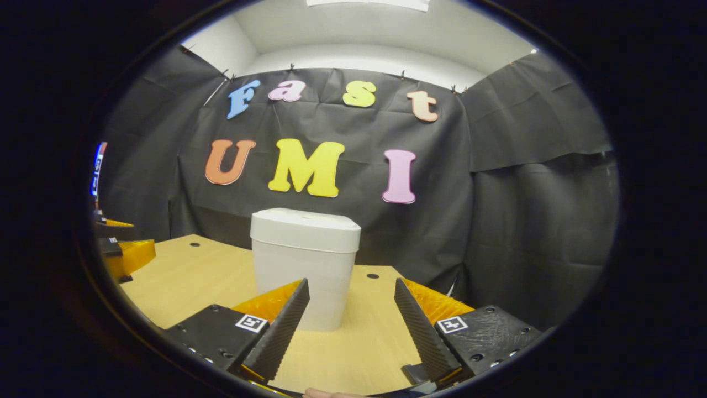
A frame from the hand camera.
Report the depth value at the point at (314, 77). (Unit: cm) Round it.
Somewhere near 84 cm.
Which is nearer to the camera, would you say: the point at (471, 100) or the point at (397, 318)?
The point at (397, 318) is the nearer one.
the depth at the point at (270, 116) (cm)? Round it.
Estimated at 80 cm.
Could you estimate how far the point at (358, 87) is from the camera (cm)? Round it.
That's 87 cm.
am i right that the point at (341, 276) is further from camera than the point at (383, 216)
No.
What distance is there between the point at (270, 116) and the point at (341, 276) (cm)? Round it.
Looks like 99 cm.
